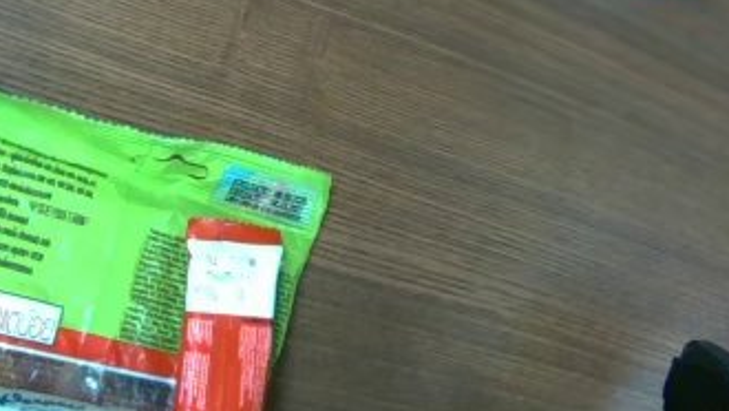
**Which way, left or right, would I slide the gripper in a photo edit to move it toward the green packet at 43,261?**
Left

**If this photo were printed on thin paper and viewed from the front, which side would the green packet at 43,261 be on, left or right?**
Left

